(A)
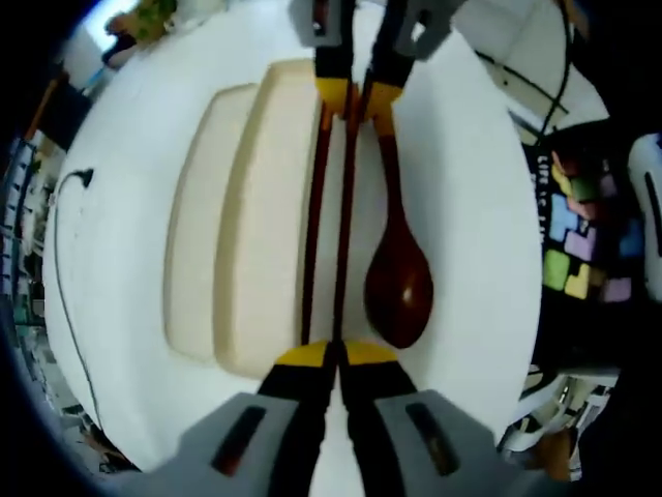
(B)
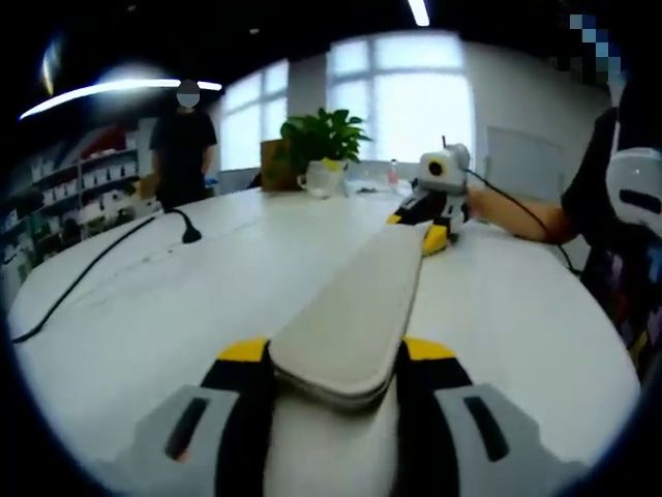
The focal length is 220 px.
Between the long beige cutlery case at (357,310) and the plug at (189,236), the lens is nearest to the long beige cutlery case.
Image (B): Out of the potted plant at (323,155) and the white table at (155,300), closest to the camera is the white table.
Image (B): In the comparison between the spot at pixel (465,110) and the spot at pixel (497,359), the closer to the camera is the spot at pixel (497,359).
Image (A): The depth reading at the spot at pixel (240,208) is 13cm.
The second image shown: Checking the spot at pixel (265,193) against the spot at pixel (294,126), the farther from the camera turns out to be the spot at pixel (265,193).
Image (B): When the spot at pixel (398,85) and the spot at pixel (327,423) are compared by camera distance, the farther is the spot at pixel (398,85).
